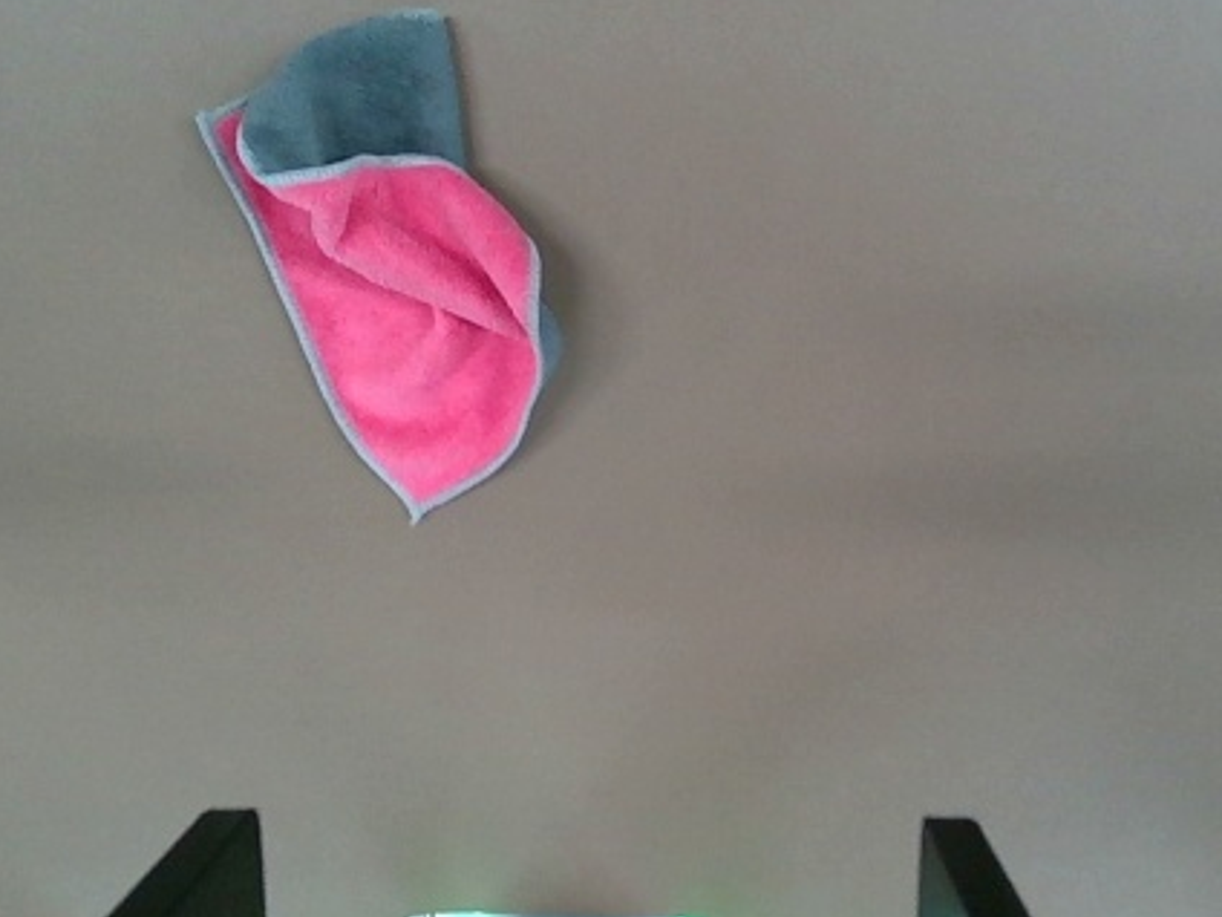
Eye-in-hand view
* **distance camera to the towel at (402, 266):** 20.4 in
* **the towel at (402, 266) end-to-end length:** 8.8 in
